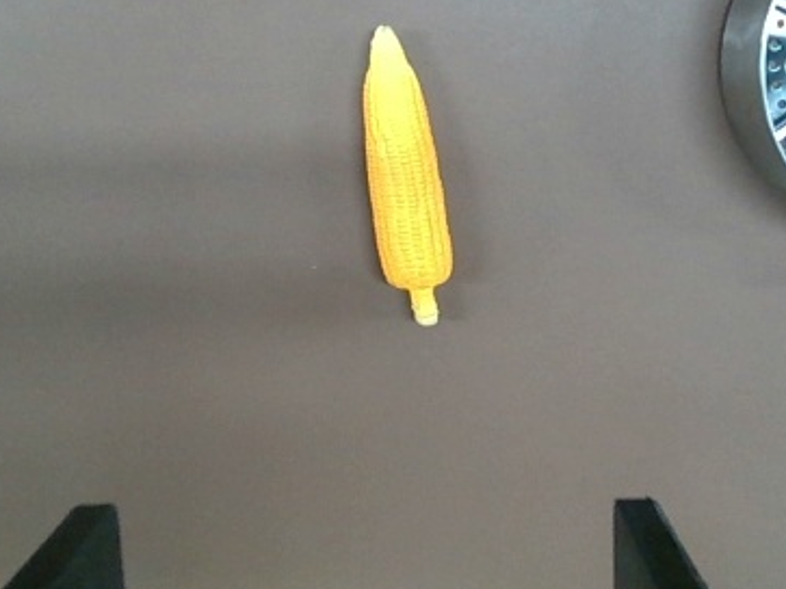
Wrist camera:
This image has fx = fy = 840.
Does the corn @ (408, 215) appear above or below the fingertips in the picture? above
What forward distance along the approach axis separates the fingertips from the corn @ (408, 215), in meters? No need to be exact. 0.41
